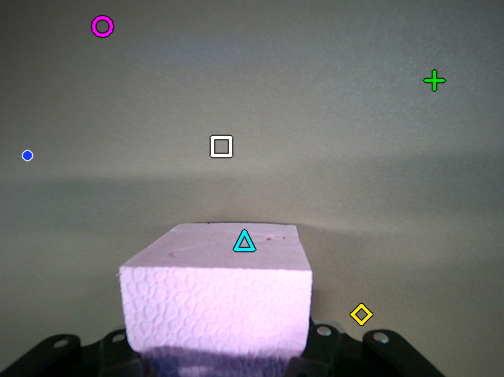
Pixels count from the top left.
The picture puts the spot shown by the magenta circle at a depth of 0.152 m.
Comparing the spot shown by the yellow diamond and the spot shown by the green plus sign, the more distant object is the spot shown by the yellow diamond.
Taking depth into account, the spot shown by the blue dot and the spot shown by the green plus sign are 0.217 m apart.
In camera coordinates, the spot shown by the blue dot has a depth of 0.168 m.
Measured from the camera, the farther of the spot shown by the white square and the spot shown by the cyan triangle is the spot shown by the white square.
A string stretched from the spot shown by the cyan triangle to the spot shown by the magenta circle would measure 0.128 m.
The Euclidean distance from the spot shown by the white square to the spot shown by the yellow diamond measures 0.122 m.
